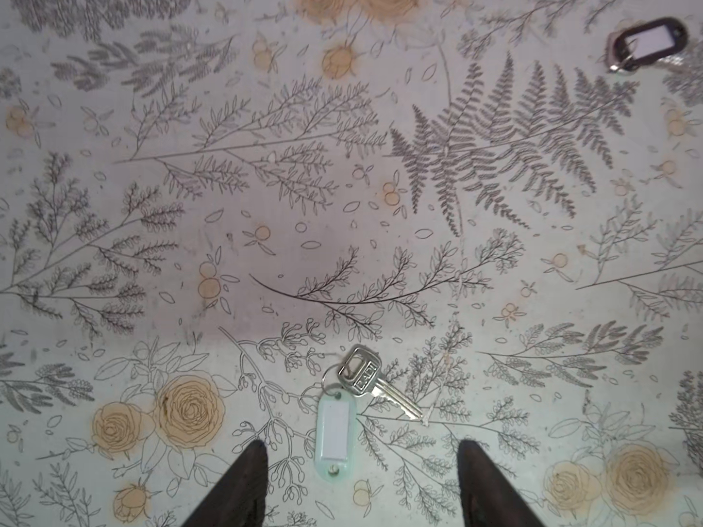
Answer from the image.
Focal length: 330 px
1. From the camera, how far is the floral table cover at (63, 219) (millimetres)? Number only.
196
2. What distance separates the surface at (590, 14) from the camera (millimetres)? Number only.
201
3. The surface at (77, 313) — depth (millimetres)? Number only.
192
